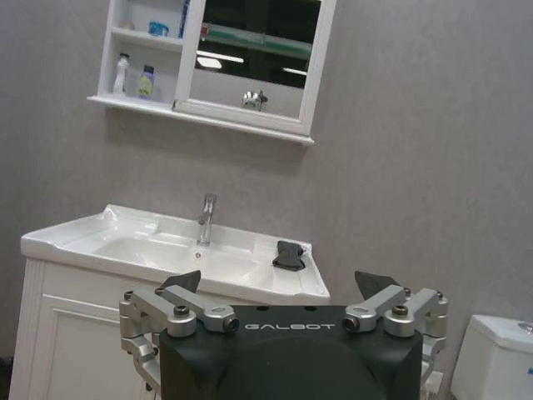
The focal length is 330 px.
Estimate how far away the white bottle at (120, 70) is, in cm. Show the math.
True span ≈ 13.5 cm
Edges: (118, 94), (123, 53)
Span in the image = sqrt((123 - 118)^2 + (94 - 53)^2) = 41 px
Distance = focal length * true span / span in the image = 330 * 13.5 / 41 = 108.7 cm
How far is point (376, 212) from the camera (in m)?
1.13
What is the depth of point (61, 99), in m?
1.13
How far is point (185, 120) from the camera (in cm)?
102.6
